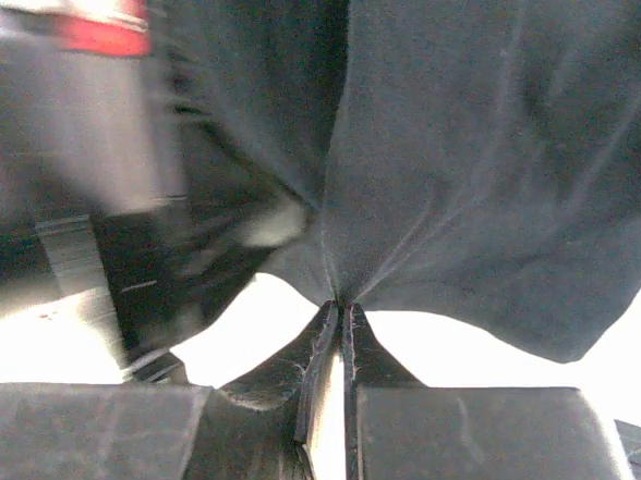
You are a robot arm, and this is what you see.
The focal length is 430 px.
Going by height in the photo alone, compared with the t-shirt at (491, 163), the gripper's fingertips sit lower.
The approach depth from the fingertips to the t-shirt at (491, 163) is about 0.056 meters.
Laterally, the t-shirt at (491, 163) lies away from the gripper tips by 0.058 meters right.
